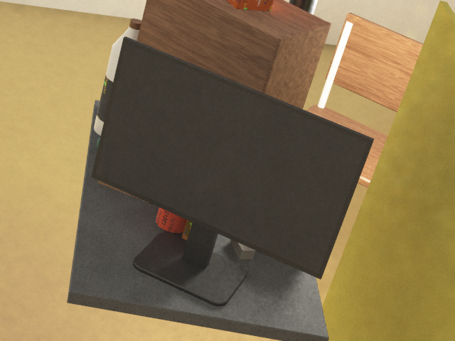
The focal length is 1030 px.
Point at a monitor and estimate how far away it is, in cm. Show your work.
Position in the image: (224, 170)
Endpoints: (99, 142), (335, 239)
Size in pixels = √((335 − 99)² + (239 − 142)²) = 255 px
Real size ≈ 53.6 cm
Depth = focal length × real size ÷ size in pixels = 1030 × 53.6 ÷ 255 = 216.5 cm
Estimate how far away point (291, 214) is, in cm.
207.0
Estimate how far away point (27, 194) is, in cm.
378.4
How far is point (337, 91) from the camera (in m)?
5.38
